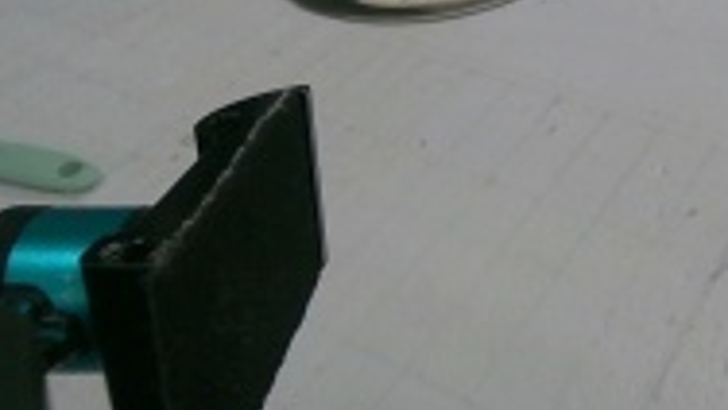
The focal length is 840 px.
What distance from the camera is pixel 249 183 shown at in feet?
0.287

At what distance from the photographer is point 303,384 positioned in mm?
230

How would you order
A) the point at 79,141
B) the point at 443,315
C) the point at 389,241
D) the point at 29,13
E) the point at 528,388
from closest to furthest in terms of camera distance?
the point at 528,388 → the point at 443,315 → the point at 389,241 → the point at 79,141 → the point at 29,13

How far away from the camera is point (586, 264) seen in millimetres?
239

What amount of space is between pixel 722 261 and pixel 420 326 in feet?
0.286

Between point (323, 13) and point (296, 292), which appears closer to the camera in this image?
point (296, 292)

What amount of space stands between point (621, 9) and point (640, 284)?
145mm

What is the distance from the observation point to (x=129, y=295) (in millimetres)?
71

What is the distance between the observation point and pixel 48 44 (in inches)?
14.99

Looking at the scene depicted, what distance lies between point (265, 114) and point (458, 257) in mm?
164

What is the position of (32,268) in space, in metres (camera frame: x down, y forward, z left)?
(0.005, 0.081, 0.028)

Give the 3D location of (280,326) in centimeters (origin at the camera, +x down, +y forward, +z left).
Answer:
(1.3, 9.4, 0.8)

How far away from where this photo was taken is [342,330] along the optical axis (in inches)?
9.45

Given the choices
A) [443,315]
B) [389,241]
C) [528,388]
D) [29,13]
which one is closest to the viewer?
[528,388]

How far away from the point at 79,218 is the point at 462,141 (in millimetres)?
213

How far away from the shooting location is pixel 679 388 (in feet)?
0.674

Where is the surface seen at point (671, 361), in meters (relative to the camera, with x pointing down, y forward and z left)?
(0.041, 0.211, -0.079)

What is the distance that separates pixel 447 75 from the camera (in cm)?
31.6

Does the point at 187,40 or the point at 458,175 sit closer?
the point at 458,175

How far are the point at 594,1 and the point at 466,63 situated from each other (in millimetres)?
66

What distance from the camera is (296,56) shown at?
0.342m

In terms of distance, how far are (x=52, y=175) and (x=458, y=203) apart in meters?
0.140

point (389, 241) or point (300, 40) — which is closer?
point (389, 241)
